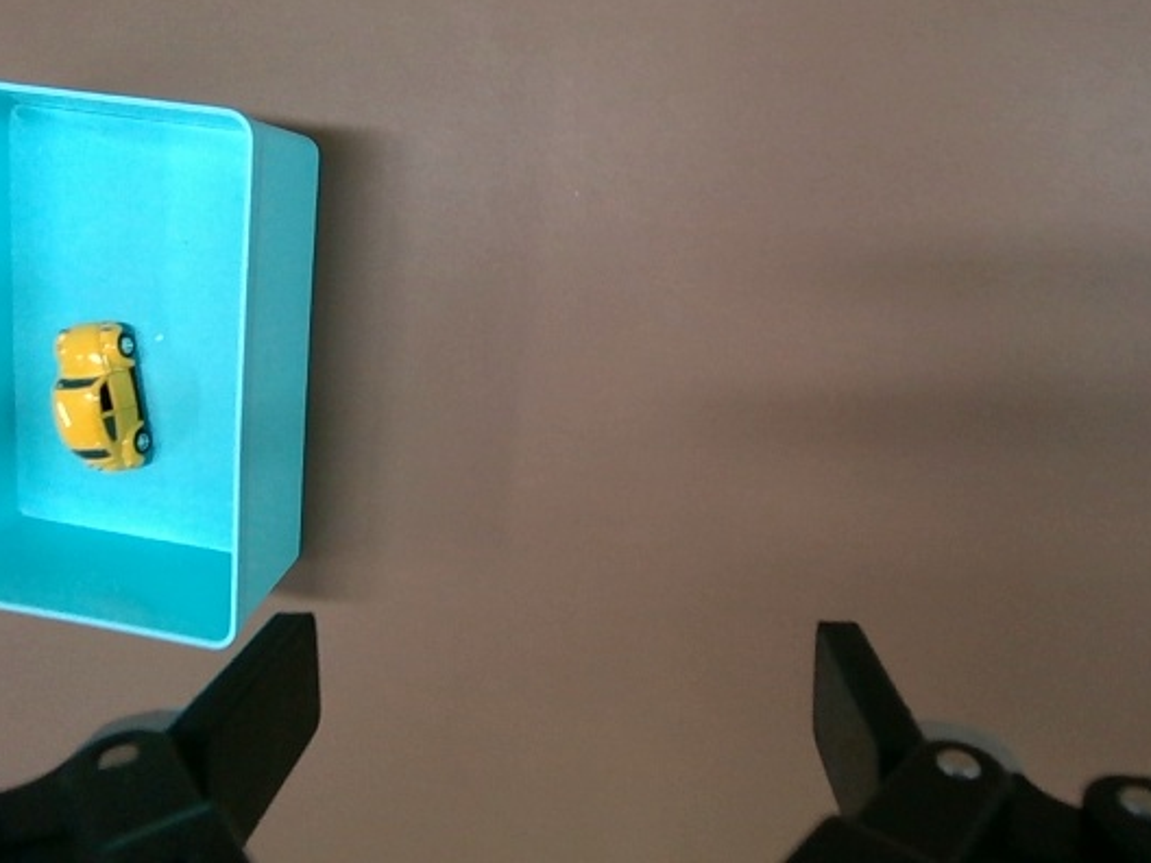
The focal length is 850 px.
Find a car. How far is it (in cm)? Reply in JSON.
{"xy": [101, 395], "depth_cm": 56.6}
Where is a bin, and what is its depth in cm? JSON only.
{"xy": [277, 384], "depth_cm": 53.3}
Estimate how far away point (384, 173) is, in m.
0.548
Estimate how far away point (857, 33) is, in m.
0.501
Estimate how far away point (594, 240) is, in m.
0.541
